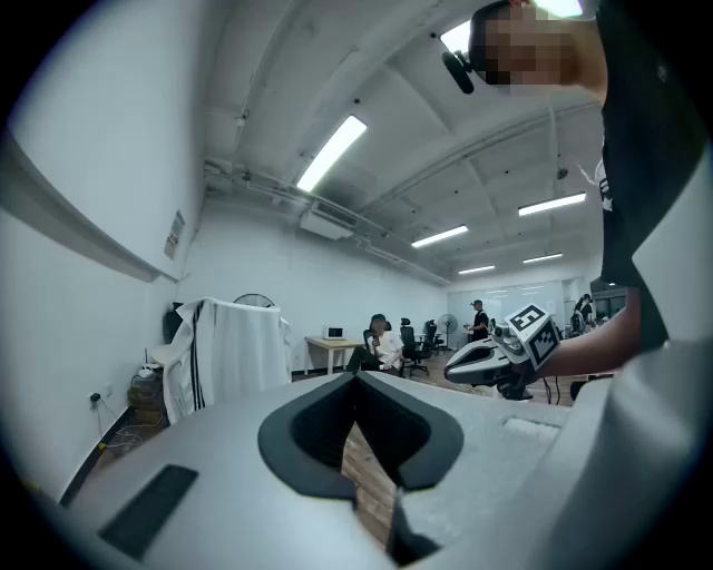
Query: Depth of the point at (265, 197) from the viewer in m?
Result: 2.78 meters
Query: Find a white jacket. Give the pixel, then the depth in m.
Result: (228, 351), 0.45 meters
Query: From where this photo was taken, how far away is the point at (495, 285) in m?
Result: 5.52 meters
